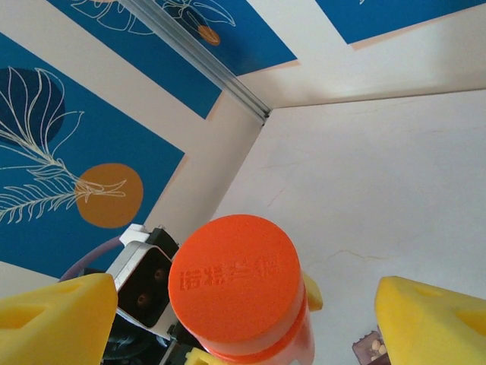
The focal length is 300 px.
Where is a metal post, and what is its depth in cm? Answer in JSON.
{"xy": [206, 57], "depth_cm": 77.4}
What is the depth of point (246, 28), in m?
0.604
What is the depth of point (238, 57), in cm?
71.9
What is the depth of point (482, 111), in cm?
41.0
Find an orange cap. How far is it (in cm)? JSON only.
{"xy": [234, 281], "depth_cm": 10.2}
